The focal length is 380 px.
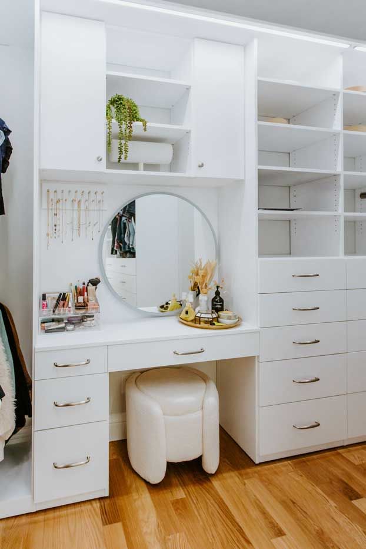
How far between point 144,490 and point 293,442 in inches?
35.0

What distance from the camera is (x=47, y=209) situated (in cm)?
226

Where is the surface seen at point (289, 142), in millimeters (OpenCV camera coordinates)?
(713, -878, 2537)

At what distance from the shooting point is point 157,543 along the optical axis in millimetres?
1613

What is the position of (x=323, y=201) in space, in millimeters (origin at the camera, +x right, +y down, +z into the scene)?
(925, -477, 2494)

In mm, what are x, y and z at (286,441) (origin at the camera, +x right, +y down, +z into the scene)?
(597, 964, 2197)

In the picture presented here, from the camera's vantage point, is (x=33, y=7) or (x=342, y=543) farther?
(x=33, y=7)

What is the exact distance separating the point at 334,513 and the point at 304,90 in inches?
90.0

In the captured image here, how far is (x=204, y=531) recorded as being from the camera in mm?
1686

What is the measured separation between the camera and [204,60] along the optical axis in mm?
2150

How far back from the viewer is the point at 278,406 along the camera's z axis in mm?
2176

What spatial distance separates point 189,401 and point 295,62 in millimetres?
2170

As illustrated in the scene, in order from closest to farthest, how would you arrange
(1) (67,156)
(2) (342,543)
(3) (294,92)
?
(2) (342,543) → (1) (67,156) → (3) (294,92)

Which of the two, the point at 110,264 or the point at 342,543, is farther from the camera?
the point at 110,264

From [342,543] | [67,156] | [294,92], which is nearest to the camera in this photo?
[342,543]

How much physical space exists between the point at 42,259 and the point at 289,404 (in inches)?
66.1

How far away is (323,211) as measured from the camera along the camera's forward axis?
8.18 feet

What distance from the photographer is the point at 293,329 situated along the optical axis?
220cm

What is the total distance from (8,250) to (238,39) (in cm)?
182

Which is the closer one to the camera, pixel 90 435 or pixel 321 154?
pixel 90 435

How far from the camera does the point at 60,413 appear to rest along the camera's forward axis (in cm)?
180

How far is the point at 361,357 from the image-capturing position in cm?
235

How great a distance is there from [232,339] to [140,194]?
42.4 inches
